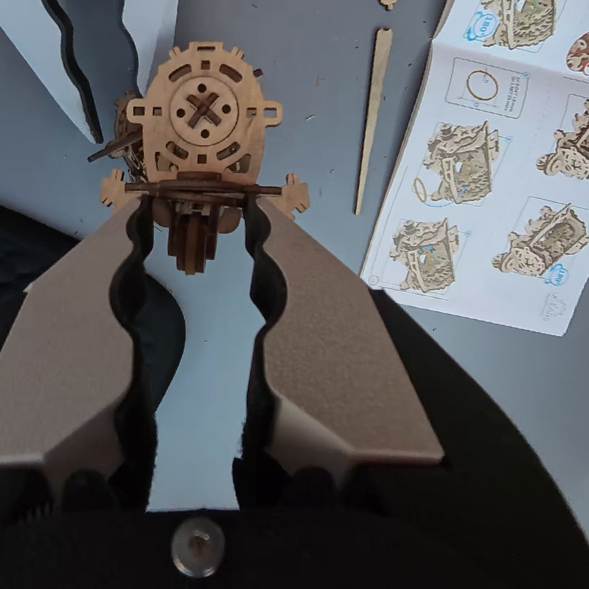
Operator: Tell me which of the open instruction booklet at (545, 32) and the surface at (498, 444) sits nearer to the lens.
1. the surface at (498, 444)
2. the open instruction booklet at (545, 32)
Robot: 1.
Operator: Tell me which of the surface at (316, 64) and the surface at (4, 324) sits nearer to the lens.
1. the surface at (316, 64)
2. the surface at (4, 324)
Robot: 2.
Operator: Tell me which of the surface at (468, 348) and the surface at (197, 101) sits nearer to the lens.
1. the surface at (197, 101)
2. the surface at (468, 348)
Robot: 1.
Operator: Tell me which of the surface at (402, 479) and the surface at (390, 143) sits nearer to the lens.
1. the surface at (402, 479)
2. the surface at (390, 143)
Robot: 1.
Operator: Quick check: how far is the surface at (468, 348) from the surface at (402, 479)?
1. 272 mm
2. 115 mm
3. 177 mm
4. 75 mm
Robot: 1.
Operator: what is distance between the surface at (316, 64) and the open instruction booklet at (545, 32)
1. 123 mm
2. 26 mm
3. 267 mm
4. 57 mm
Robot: 1.
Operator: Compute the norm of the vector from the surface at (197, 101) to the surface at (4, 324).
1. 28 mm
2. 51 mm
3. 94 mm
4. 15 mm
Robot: 3.
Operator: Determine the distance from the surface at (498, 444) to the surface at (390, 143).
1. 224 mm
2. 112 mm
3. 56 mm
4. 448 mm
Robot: 1.
